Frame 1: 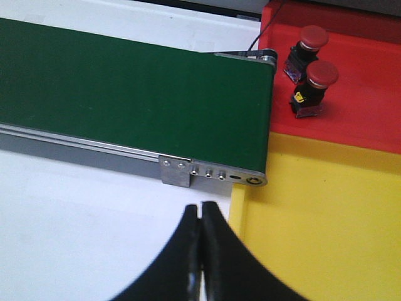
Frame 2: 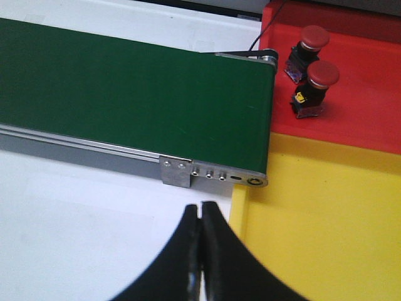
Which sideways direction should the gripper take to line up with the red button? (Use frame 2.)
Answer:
right
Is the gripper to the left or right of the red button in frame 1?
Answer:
left
